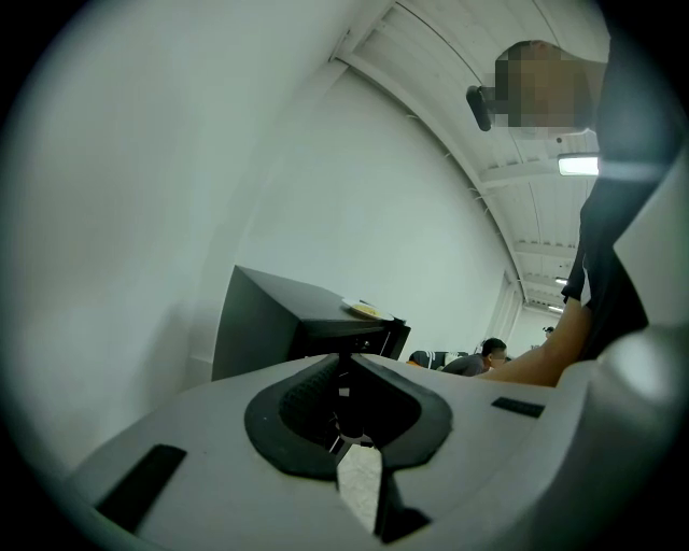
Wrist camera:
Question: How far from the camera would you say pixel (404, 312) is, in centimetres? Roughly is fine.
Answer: roughly 131 centimetres

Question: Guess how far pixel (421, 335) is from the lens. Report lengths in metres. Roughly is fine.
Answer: roughly 1.47 metres

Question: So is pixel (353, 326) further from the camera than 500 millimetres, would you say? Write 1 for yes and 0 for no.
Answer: 0

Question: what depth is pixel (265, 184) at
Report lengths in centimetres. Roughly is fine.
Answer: roughly 77 centimetres

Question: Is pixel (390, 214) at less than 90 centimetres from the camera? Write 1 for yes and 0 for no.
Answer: 0

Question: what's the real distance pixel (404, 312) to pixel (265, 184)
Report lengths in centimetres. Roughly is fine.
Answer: roughly 136 centimetres

